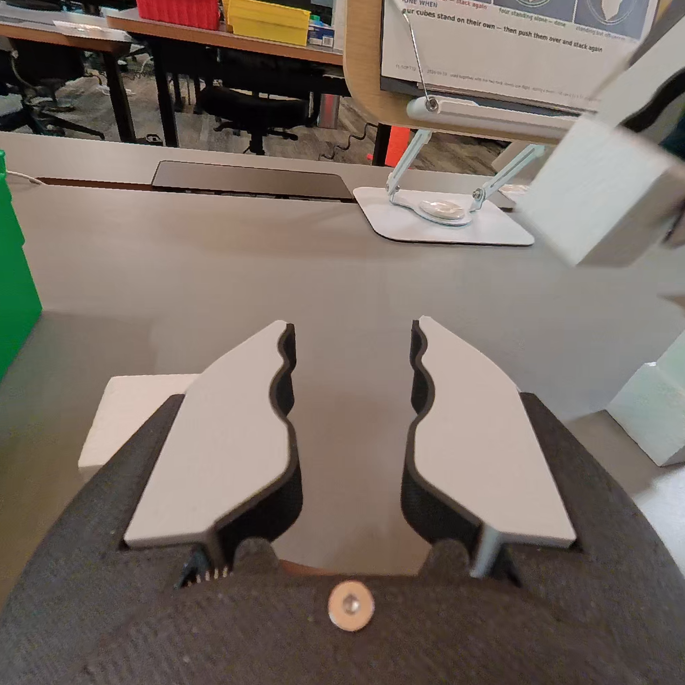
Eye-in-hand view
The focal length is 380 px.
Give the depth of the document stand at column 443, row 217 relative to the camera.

0.495m

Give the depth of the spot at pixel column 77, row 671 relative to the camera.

0.045m

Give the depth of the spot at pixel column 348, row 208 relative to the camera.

0.501m

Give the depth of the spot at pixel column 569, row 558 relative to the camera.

0.057m

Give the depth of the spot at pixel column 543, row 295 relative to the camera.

0.389m

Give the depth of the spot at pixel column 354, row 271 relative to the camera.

0.379m

